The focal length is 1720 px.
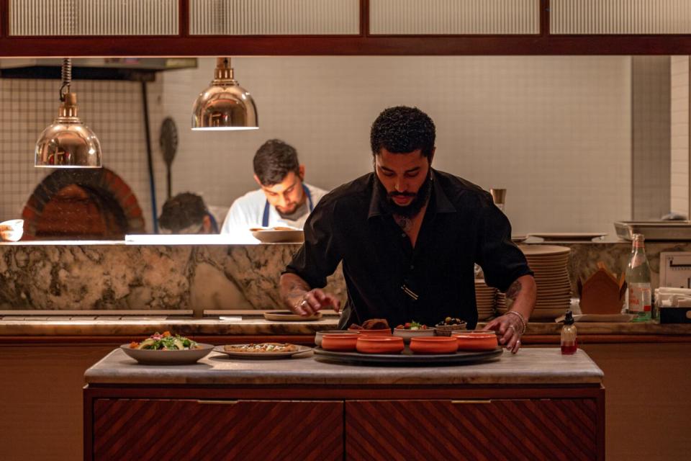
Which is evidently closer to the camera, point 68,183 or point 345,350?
point 345,350

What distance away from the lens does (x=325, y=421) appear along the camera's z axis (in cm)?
453

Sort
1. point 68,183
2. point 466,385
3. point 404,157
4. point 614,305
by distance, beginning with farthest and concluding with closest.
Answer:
point 68,183
point 614,305
point 404,157
point 466,385

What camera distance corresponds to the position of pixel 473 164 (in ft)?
45.6

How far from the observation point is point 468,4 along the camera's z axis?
7230 mm

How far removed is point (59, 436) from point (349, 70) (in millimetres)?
7358

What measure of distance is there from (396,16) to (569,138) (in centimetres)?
668

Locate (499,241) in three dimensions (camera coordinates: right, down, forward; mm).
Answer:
(507, 37, 5664)

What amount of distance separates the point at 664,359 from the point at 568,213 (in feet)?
21.4

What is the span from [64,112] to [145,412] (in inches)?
129

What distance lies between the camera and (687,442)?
7.03 metres

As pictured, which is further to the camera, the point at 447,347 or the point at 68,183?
the point at 68,183

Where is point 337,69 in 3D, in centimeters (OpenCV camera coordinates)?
(-7, -131, 1404)

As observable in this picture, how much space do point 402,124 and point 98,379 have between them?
1.34 metres

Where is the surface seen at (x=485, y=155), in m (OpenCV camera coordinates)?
(1.12, -0.60, 13.85)

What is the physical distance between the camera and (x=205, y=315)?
7.67 metres

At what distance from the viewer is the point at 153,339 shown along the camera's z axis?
4937 mm

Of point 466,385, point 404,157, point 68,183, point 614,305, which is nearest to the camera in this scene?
point 466,385

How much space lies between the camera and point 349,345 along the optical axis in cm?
478

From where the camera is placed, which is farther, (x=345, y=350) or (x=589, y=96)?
(x=589, y=96)

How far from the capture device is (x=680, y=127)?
399 inches

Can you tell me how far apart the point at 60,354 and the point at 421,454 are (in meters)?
2.95

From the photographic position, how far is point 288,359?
4950 mm
